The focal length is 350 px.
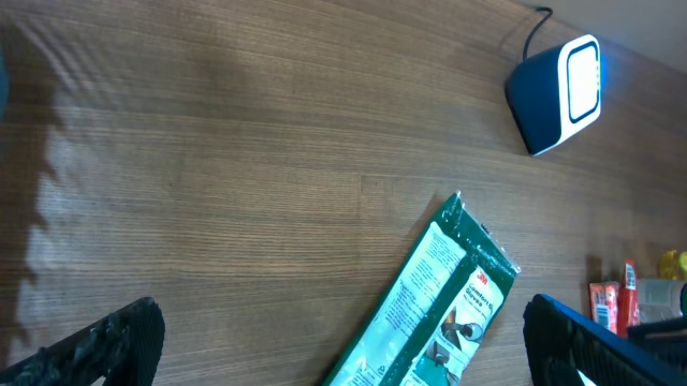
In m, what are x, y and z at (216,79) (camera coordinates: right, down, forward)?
(-0.113, -0.101, 0.308)

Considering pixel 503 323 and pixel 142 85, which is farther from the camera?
pixel 503 323

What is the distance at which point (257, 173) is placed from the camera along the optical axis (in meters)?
0.310

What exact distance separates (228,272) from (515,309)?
329mm

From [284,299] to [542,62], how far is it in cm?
37.7

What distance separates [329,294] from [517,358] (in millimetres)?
250

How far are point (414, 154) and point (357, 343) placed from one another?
201mm

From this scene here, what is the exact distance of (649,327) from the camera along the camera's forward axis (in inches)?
13.17

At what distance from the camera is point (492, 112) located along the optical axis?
438 mm

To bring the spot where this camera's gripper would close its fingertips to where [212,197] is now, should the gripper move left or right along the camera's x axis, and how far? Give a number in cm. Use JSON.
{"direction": "left", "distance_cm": 11.0}

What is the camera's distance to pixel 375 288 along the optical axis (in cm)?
33.9

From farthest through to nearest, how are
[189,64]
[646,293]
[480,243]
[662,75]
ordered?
[662,75] > [646,293] > [480,243] > [189,64]

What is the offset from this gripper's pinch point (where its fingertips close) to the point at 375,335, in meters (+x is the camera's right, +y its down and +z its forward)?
(0.030, 0.098, 0.228)

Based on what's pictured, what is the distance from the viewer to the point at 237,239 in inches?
11.63

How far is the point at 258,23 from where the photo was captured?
0.331 metres

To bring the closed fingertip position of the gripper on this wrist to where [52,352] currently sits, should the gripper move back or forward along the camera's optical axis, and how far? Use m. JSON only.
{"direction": "back", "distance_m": 0.029}

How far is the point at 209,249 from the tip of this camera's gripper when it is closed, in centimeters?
22.0

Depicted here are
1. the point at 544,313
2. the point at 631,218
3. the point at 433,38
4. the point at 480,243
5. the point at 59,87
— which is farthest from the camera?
the point at 631,218

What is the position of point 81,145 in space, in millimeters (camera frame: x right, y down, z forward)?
(-199, -37, 260)

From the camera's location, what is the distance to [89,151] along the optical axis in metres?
0.262

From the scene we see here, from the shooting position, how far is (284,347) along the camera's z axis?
0.978ft

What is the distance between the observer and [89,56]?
0.271 meters

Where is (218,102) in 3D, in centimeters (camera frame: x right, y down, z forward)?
(-11.0, -8.1, 30.5)

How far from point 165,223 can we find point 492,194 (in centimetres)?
35.1

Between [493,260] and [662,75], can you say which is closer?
[493,260]

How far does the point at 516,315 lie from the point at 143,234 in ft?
1.316

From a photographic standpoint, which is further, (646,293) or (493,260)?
(646,293)
